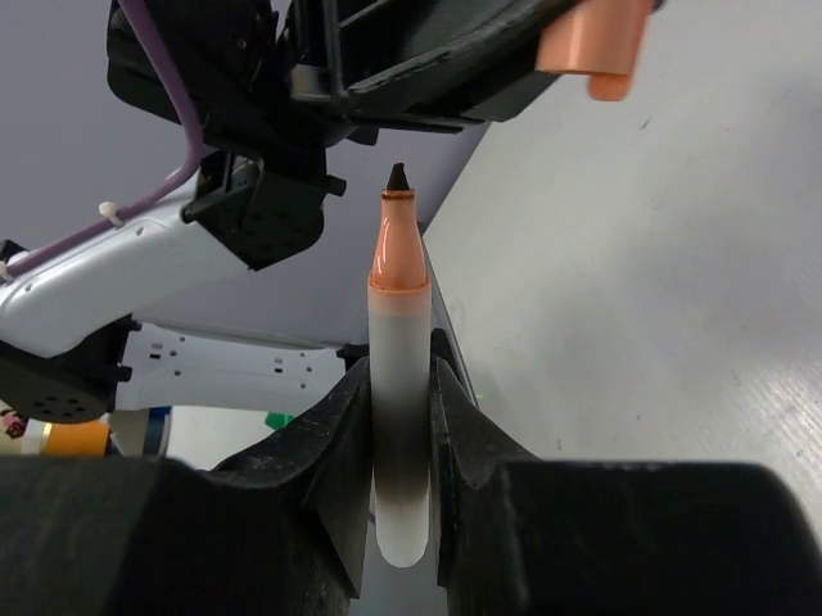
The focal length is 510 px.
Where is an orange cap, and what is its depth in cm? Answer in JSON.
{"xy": [595, 41], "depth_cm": 11.0}
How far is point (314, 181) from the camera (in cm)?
26.6
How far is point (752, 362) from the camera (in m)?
0.31
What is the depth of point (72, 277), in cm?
30.9
